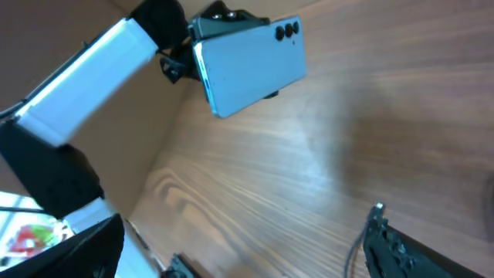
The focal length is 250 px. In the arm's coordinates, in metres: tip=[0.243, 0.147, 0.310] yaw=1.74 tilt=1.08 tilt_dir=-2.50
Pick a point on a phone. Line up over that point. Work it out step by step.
Phone: pixel (251, 60)
Going straight down, the gripper lands at: (413, 256)
Gap right in the picture ≈ -0.053 m
Gap up in the picture ≈ 0.171 m
Picture right, in the arm's axes = (cos(yaw), sin(yaw)) = (cos(1.74), sin(1.74)) = (-0.168, 0.986)
Picture up, in the arm's axes = (-sin(yaw), cos(yaw)) = (-0.986, -0.168)
Move = gap right · picture right + gap up · picture up = -0.053 · (-0.168, 0.986) + 0.171 · (-0.986, -0.168) = (-0.160, -0.081) m
Target = tip + move = (0.243, 0.147) + (-0.160, -0.081) = (0.083, 0.066) m
Distance to move = √((-0.160)² + (-0.081)²) = 0.179 m
Lined up already (within 0.02 m)? 0.179 ≥ 0.02, so no
